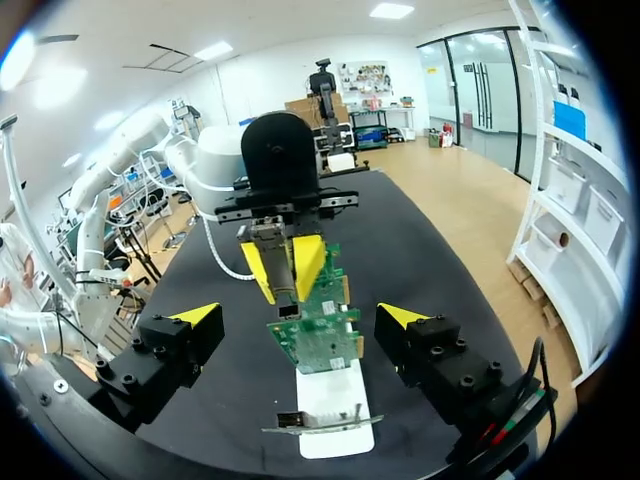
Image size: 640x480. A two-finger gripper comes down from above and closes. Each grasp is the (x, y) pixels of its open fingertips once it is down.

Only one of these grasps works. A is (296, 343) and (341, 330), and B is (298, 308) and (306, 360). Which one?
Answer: B

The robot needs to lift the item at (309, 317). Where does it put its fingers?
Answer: [[270, 341], [366, 320]]

